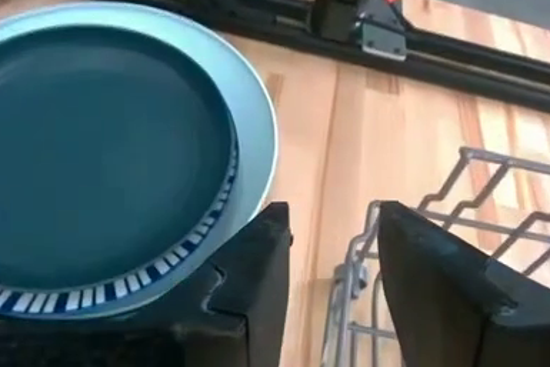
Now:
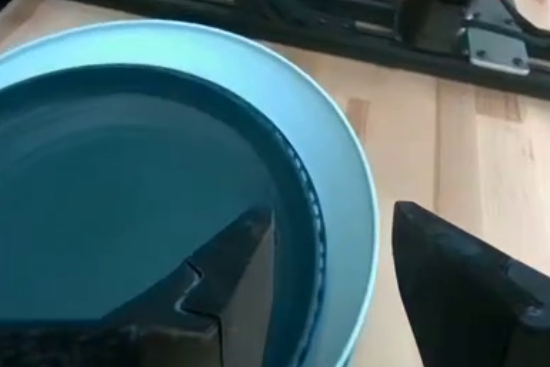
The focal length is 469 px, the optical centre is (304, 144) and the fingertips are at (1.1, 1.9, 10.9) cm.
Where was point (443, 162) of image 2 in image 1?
[336, 121]
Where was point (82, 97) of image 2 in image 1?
[69, 50]
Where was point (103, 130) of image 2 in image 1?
[83, 74]
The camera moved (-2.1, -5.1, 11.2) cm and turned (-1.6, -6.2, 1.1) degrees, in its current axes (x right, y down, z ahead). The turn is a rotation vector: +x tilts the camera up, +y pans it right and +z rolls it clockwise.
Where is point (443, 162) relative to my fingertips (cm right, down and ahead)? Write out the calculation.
Same point in image 1: (336, 121)
Lens distortion: small
Without the rotation = (336, 121) rotated by (1.6, 6.2, -1.1) degrees = (387, 106)
Parallax in x = 387 − 443 = -56 px
Pixels from centre = 387 − 304 = 83 px
Depth = (focal length × move right − pixels from centre × move ahead) / parallax = (469 × (-2.1) − 83 × 11.2) / (-56) = (-984.9 − 929.6) / (-56) = -1914.5 / (-56) = 34.2 cm
Right of the camera = (x − centre x) × depth / focal length = (443 − 304) × 34.2 / 469 = 10.1 cm
Down from the camera = (y − centre y) × depth / focal length = (162 − 144) × 34.2 / 469 = 1.3 cm
From the fingertips = (right, down, depth) − fingertips = (10.1, 1.3, 34.2) − (1.1, 1.9, 10.9) = (9.0, -0.6, 23.3) cm
Between the fingers? no
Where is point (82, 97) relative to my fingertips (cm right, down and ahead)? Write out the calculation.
Same point in image 1: (69, 50)
Lens distortion: small
Without the rotation = (69, 50) rotated by (1.6, 6.2, -1.1) degrees = (127, 45)
Parallax in y = 45 − 97 = -52 px
Pixels from centre = 45 − 144 = -99 px
Depth = (focal length × move down − pixels from centre × move ahead) / parallax = (469 × (-5.1) − (-99) × 11.2) / (-52) = (-2391.9 − (-1108.8)) / (-52) = -1283.1 / (-52) = 24.7 cm
Right of the camera = (x − centre x) × depth / focal length = (82 − 304) × 24.7 / 469 = -11.7 cm
Down from the camera = (y − centre y) × depth / focal length = (97 − 144) × 24.7 / 469 = -2.5 cm
From the fingertips = (right, down, depth) − fingertips = (-11.7, -2.5, 24.7) − (1.1, 1.9, 10.9) = (-12.8, -4.4, 13.8) cm
Between the fingers? no
